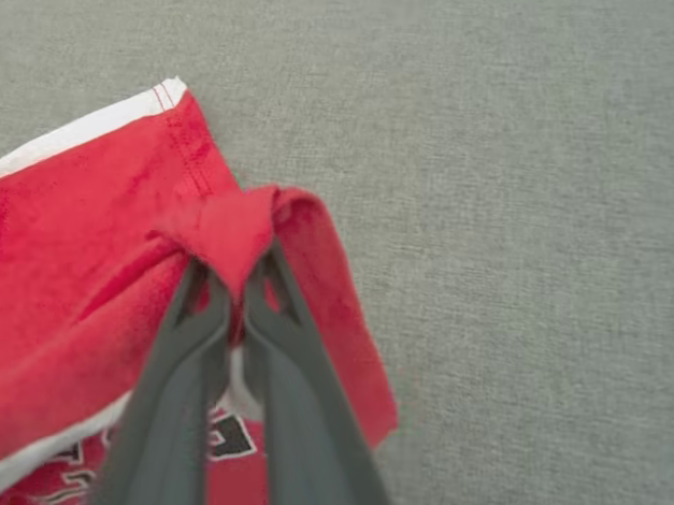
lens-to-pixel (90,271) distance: 0.220 meters
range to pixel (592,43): 0.282 meters
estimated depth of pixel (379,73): 0.273 meters
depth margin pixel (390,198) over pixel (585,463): 0.035 meters
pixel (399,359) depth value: 0.218 meters
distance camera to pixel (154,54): 0.283 meters
